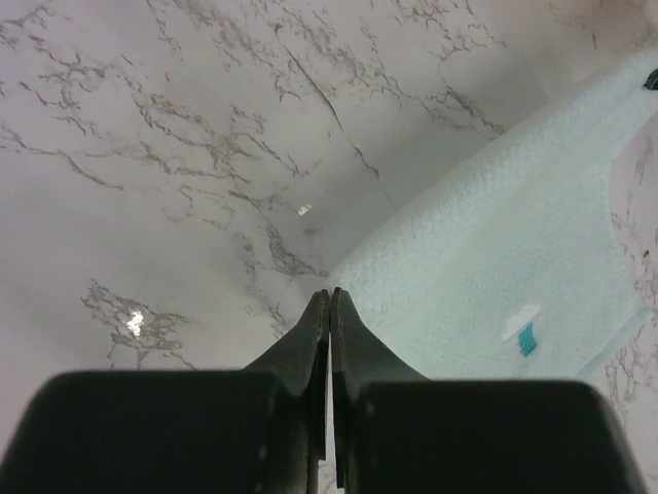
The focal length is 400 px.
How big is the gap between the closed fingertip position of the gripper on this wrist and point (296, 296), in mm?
79

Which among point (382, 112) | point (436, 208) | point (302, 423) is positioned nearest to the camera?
point (302, 423)

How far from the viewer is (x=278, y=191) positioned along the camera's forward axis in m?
0.217

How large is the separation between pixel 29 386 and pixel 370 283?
164mm

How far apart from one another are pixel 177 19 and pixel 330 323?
17.0 cm

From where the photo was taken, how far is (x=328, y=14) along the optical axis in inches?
8.56

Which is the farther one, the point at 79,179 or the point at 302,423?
the point at 79,179

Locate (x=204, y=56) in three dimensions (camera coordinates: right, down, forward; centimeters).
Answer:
(-6.4, -9.5, 19.7)

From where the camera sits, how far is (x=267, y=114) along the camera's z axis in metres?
0.211

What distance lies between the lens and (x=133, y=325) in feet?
0.644

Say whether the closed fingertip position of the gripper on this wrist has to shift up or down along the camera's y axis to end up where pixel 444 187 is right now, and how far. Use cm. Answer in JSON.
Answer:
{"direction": "up", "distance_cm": 4.6}

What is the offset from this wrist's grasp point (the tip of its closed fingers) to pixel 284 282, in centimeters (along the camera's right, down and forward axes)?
(-2.6, 0.0, 7.3)

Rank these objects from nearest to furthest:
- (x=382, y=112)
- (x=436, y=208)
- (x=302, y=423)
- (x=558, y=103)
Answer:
(x=302, y=423) → (x=436, y=208) → (x=558, y=103) → (x=382, y=112)

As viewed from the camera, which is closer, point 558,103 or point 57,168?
point 57,168

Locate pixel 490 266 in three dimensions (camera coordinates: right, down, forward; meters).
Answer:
(0.103, 0.011, 0.266)

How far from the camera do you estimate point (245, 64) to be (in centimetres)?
20.4

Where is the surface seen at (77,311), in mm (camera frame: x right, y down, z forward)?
(-121, 29, 187)

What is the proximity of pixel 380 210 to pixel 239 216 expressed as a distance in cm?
8.3

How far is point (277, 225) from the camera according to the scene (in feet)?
0.715

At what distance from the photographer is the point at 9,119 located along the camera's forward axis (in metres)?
0.171

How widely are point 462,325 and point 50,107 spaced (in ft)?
0.825

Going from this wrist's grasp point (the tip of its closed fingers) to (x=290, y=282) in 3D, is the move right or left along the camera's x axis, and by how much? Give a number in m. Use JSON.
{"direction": "left", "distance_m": 0.023}

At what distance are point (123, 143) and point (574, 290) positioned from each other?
31.0cm

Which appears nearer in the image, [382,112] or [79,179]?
[79,179]

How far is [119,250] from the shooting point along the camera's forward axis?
191 millimetres

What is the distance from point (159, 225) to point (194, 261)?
0.080ft

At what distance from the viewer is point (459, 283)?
0.842 ft
